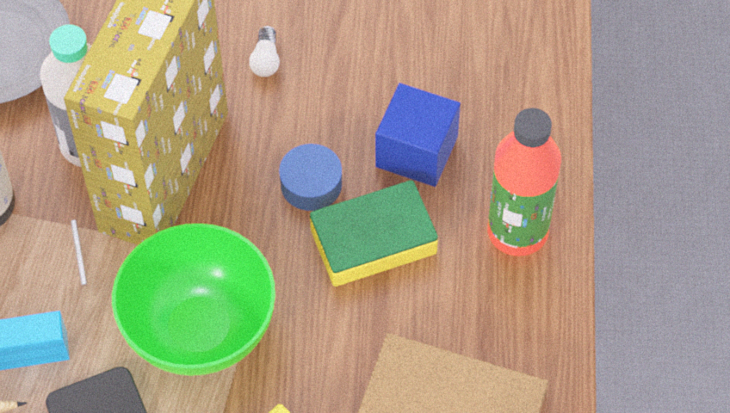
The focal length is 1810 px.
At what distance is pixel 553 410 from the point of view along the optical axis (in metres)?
1.508

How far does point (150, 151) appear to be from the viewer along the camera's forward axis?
57.66 inches

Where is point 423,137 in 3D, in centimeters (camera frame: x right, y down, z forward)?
(5.1, -6.0, 157.6)

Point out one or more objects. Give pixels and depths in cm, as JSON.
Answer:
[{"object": "bottle", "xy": [524, 185], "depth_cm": 148.0}]

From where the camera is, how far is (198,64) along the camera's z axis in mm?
1520

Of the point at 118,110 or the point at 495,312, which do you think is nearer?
the point at 118,110

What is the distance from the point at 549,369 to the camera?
60.14 inches

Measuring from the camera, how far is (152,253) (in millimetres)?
1535

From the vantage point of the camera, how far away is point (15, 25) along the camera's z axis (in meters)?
1.704

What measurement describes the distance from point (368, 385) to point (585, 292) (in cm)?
21.4

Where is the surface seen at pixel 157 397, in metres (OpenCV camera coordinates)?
(-0.173, 0.160, 1.513)

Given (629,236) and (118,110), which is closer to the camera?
(118,110)

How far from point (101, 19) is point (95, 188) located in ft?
0.822

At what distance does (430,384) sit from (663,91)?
1140 mm

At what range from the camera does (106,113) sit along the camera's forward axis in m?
1.405

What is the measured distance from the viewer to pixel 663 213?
2.430 metres

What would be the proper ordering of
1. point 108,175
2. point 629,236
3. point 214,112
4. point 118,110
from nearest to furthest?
1. point 118,110
2. point 108,175
3. point 214,112
4. point 629,236

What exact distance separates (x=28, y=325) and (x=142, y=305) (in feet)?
0.321
